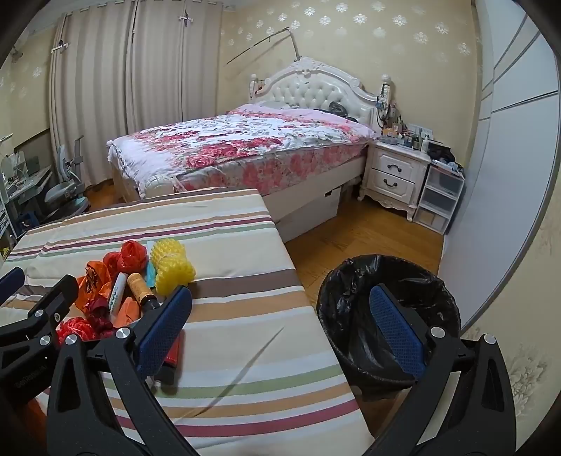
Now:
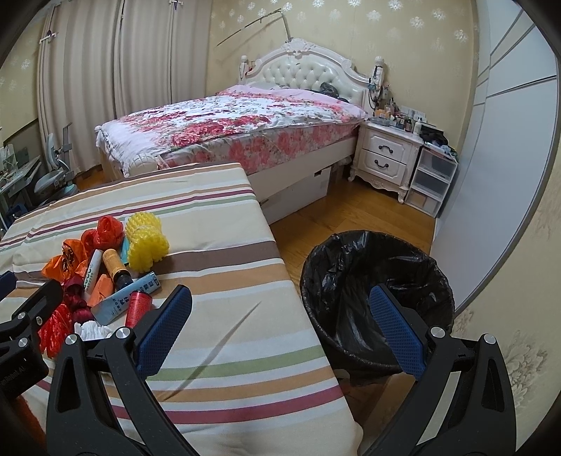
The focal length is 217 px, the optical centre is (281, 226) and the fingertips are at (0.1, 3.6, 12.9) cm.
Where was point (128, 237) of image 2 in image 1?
[153, 262]
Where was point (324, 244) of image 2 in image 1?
[338, 269]
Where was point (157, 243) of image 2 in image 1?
[185, 271]
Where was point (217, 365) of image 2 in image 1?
[245, 384]
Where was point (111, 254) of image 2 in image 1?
[136, 279]
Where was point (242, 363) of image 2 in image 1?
[268, 381]
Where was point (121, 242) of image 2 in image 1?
[145, 266]
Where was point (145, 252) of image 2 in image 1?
[173, 279]
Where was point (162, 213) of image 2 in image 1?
[184, 238]
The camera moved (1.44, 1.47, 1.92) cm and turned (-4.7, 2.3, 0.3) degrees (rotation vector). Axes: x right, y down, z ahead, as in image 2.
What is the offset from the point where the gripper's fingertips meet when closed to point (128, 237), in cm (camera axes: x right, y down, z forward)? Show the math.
In image 1: (153, 262)
Lens distortion: too large to triangulate
Estimated depth ≈ 20.9 cm
Right of the camera ≈ -18.2 cm
Down from the camera ≈ 1.3 cm
From the fingertips = (right, down, depth) - fingertips = (-18.2, 1.3, 20.9) - (0.1, 3.6, 12.9) = (-18.3, -2.3, 8.0) cm
Is that point where the fingertips would close? no
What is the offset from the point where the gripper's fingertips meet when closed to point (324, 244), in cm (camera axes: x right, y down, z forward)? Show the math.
In image 1: (338, 269)
Lens distortion: small
With the camera's turn undone = (338, 269) rotated by (4.7, -2.3, -0.3) degrees = (328, 250)
Parallax in y = 250 - 244 = 6 px, too small to triangulate
Estimated depth ≈ 36.3 cm
Right of the camera = (x - centre x) * depth / focal length = (324 - 281) * 36.3 / 217 = 7.2 cm
Down from the camera = (y - centre y) * depth / focal length = (244 - 226) * 36.3 / 217 = 3.0 cm
From the fingertips = (right, down, depth) - fingertips = (7.2, 3.0, 36.3) - (0.1, 3.6, 12.9) = (7.1, -0.6, 23.4) cm
Is that point where the fingertips would close? no
